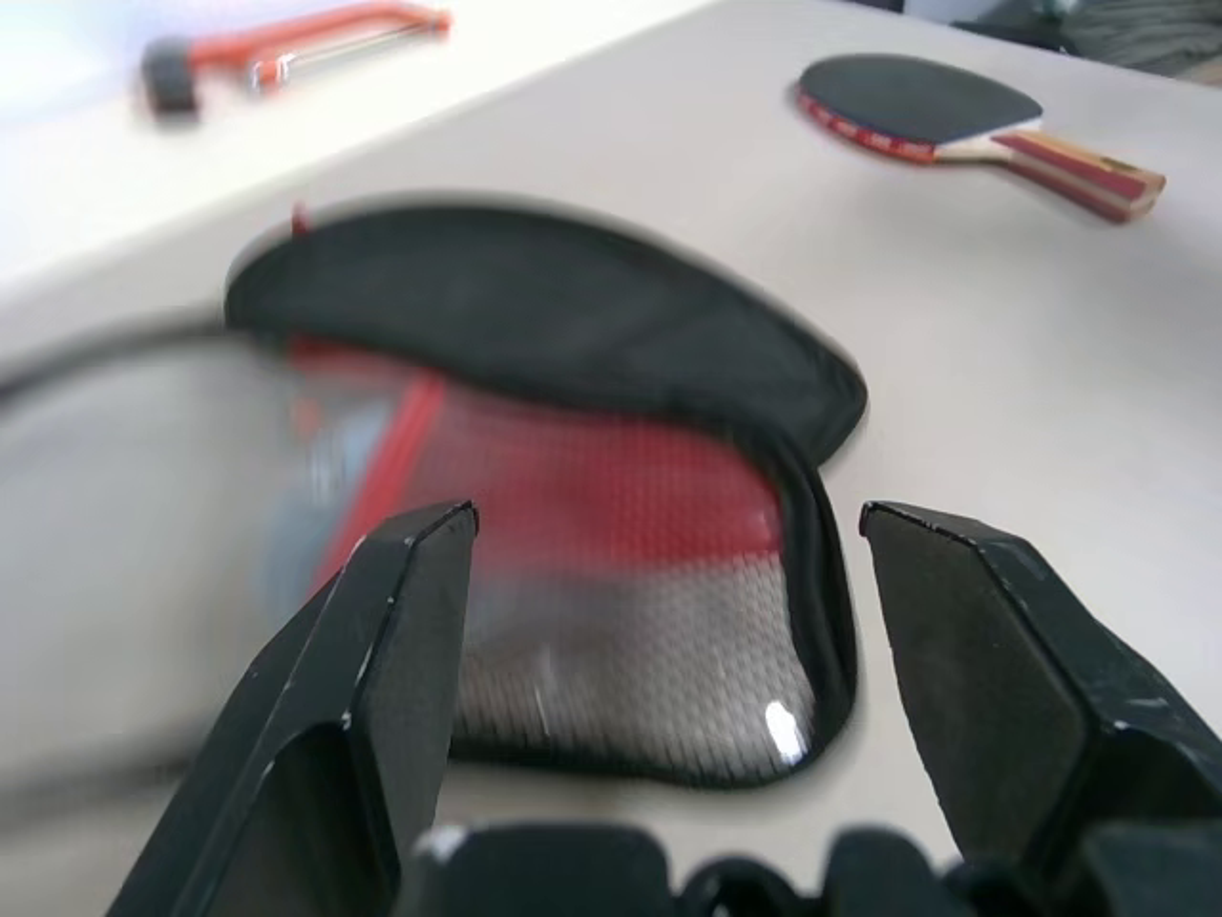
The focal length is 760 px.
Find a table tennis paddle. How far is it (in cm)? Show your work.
Position in the image: (990, 128)
Edge pixels: (800, 76), (1164, 181)
Size in pixels = √((1164 - 800)² + (181 - 76)²) = 379 px
True size ≈ 22.6 cm
Depth = focal length · true size / size in pixels = 760 · 22.6 / 379 = 45.3 cm
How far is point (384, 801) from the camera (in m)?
0.064
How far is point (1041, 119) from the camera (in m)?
0.474
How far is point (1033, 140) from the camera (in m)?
0.440
